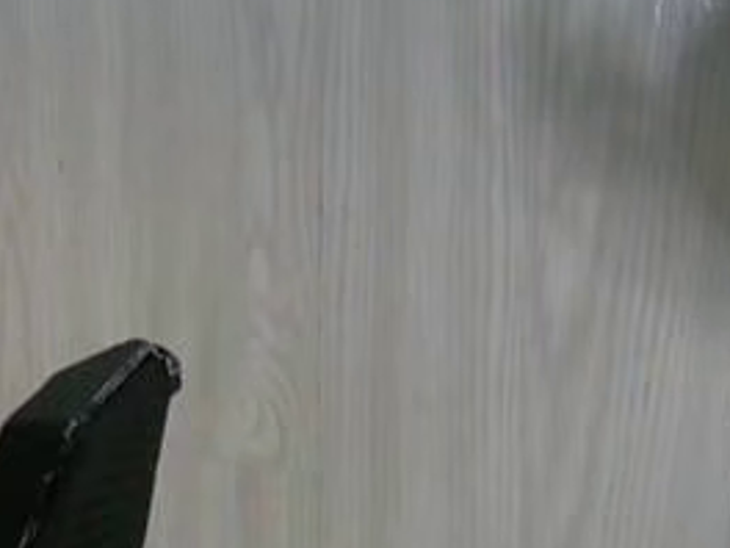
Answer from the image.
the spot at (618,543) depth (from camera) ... 542 mm
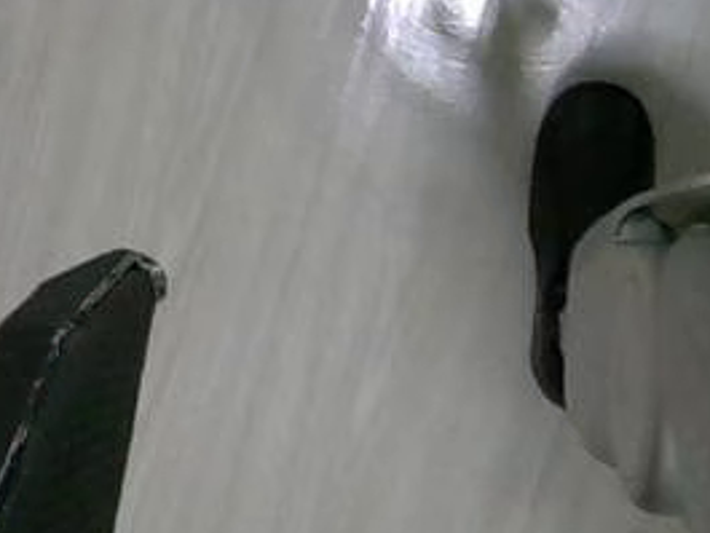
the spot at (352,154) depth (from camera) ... 706 mm
